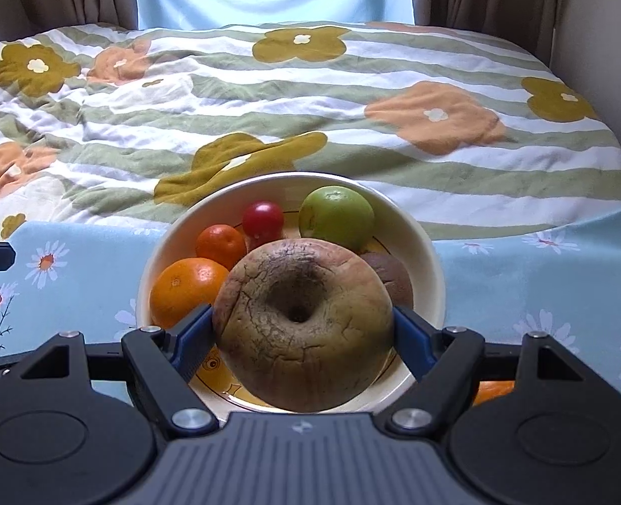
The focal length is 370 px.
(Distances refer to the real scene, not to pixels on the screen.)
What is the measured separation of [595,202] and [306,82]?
0.657 meters

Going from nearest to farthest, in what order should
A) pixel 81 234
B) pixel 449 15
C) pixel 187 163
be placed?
pixel 81 234, pixel 187 163, pixel 449 15

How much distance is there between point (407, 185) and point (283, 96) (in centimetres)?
37.8

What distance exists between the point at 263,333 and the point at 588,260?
30.1 cm

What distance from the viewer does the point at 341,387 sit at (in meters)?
0.116

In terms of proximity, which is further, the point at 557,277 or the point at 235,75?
the point at 235,75

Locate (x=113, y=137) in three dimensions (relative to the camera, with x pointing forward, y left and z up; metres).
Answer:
(0.741, 0.448, 0.256)

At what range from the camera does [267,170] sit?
593 mm

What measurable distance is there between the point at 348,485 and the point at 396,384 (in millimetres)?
139

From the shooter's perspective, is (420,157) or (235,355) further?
(420,157)

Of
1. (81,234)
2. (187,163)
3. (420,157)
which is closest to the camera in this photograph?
(81,234)

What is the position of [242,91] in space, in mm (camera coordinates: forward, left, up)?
(797, 157, 368)

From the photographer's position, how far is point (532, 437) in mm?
49

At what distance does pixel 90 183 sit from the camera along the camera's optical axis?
64.5 cm

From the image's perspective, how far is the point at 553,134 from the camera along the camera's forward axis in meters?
0.637

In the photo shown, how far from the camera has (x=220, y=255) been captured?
25.1cm

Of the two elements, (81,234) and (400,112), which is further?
(400,112)

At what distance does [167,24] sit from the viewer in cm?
129.2

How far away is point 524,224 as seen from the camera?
508 millimetres

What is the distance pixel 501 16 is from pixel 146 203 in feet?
4.296

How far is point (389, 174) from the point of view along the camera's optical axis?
0.600 m

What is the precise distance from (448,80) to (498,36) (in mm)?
594

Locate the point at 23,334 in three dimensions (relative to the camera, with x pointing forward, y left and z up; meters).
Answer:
(0.246, 0.244, -0.077)
